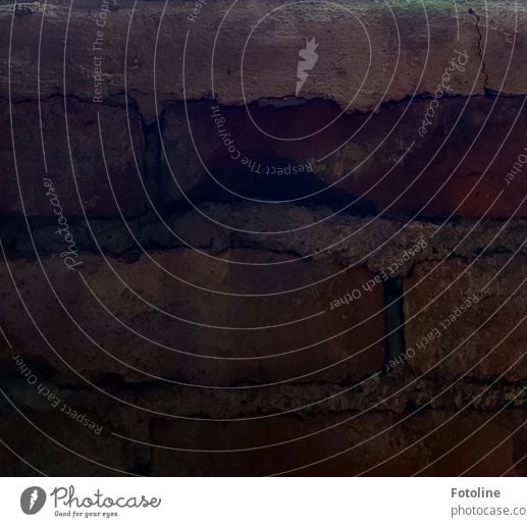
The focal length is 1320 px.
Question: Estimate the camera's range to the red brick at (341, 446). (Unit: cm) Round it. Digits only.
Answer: 77

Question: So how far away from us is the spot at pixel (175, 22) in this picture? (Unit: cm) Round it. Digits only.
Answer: 79

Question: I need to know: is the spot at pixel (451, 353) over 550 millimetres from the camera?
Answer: yes

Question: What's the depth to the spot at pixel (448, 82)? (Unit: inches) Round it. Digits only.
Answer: 31

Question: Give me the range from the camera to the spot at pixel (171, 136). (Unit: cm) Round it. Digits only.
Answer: 79

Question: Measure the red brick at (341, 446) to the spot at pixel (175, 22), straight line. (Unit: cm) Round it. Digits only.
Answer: 27

